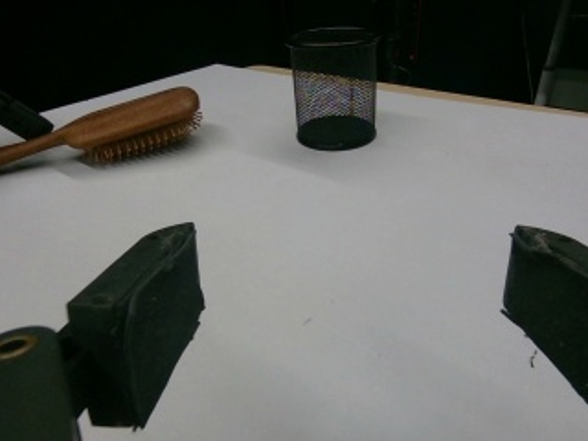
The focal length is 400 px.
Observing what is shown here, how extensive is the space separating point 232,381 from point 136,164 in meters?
0.28

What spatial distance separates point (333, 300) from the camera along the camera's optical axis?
0.22 m

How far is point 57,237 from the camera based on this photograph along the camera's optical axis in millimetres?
300

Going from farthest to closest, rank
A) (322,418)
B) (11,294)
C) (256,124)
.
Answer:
1. (256,124)
2. (11,294)
3. (322,418)

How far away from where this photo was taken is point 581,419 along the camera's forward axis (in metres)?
0.15

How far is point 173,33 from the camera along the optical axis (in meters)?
1.48

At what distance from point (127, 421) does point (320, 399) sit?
12.0cm

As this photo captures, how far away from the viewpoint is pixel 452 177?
326 millimetres

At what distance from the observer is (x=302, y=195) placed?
322mm

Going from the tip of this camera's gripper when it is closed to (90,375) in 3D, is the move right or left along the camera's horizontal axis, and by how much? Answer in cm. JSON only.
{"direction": "left", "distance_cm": 4.8}

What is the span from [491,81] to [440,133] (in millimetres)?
1564

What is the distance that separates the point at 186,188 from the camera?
0.35 metres

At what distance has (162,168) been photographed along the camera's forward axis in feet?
1.27

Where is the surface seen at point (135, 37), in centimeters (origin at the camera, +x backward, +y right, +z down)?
(-137.3, -53.4, -61.8)

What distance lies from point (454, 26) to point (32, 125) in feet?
5.96

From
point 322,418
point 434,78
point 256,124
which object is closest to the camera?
point 322,418

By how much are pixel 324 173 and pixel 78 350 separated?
29.6cm

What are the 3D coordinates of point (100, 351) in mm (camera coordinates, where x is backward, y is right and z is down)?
(-65, -30, 21)

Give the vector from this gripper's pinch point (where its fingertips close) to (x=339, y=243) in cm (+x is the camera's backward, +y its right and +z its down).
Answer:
(-15.4, 1.5, 0.9)

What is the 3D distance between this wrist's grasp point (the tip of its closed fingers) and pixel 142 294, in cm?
6.0

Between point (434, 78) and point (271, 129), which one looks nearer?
point (271, 129)

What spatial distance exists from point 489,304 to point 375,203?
4.65 inches

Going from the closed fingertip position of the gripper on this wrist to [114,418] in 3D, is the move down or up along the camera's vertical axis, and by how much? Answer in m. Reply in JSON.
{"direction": "down", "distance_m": 0.027}

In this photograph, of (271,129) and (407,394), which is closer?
(407,394)

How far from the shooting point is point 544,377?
170 mm

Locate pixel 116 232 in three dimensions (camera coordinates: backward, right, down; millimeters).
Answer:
(-300, -129, 9)

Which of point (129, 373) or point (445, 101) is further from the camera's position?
point (445, 101)
